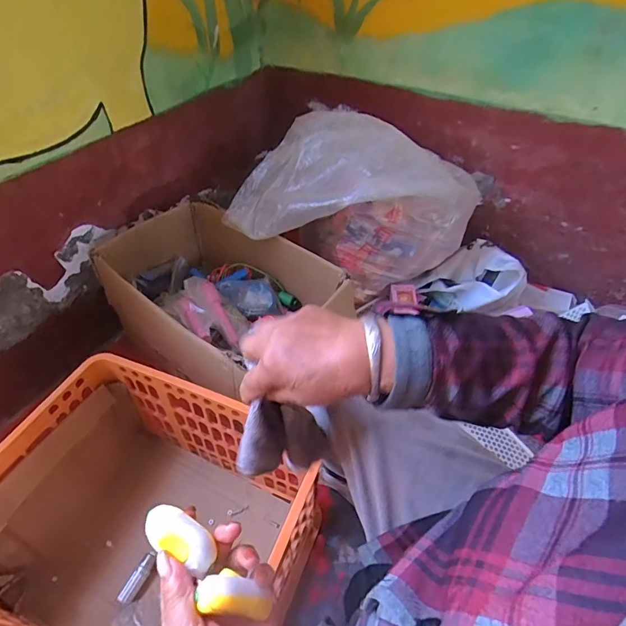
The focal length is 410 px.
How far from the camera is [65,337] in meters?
1.053

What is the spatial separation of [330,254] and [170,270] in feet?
1.429

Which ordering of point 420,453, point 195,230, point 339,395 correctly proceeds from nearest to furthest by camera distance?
point 339,395 < point 420,453 < point 195,230

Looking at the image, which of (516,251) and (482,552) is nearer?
(482,552)

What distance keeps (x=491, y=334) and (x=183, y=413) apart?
0.620 metres

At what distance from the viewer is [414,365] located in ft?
0.989

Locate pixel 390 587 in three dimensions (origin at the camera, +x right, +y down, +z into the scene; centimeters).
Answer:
(5.3, 18.7, 28.0)

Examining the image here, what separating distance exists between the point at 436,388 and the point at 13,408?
3.531 ft

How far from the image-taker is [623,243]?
1.046 metres

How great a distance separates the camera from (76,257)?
101.3 cm

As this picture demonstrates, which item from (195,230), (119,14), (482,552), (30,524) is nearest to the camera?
(482,552)

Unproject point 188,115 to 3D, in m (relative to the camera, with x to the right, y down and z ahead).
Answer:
(-0.366, -0.582, 1.211)

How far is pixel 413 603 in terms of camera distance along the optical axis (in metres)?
0.266

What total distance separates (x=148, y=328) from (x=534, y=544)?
82.2 centimetres

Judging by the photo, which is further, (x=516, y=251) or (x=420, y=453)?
(x=516, y=251)

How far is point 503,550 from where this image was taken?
0.246m

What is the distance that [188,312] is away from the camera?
91.4 cm

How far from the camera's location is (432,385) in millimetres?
310

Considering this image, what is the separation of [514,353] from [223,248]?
3.193 ft

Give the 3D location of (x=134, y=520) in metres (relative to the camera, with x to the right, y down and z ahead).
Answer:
(-0.356, 0.413, 0.820)

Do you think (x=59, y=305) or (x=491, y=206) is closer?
(x=59, y=305)

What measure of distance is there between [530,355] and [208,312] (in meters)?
0.717

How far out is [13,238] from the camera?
0.869 m
